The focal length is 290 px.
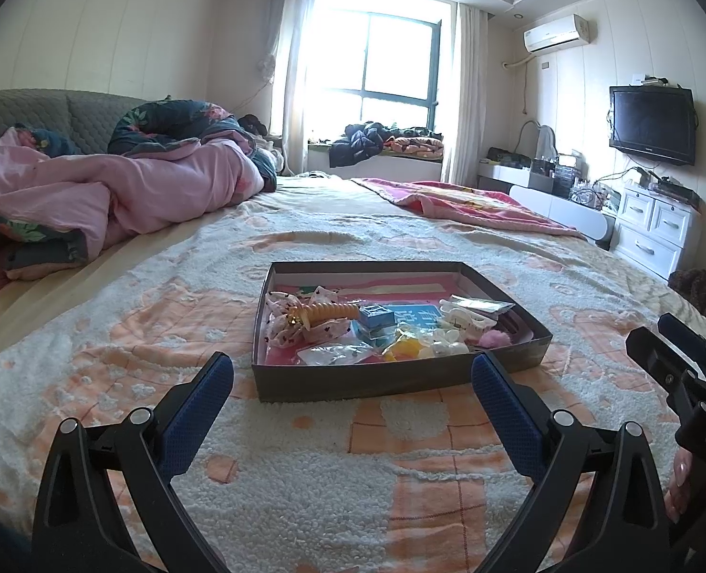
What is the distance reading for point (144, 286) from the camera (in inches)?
14.70

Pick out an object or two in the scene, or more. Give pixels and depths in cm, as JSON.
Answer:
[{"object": "bed", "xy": [304, 473], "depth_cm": 16.1}, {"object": "box", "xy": [389, 382], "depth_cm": 23.2}]

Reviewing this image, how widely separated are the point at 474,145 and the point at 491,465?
124.37 inches

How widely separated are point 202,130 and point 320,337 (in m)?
1.226

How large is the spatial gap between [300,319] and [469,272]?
28.6 centimetres

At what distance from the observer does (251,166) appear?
0.898 m

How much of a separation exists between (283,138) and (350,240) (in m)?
2.210

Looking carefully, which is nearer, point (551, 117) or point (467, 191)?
point (467, 191)

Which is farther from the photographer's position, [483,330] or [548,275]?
[548,275]

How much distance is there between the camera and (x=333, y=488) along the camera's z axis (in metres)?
0.153

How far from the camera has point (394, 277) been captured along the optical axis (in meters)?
0.445

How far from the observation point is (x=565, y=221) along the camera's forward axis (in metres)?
1.648

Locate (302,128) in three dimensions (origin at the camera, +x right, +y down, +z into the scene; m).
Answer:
(-0.461, -1.443, 2.400)

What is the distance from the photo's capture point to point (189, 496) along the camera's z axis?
0.128 m

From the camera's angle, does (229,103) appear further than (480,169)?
No

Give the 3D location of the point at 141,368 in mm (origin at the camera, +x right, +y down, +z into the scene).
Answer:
(-203, 81, 222)

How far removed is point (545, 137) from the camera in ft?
7.045

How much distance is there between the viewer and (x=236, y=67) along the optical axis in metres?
2.152
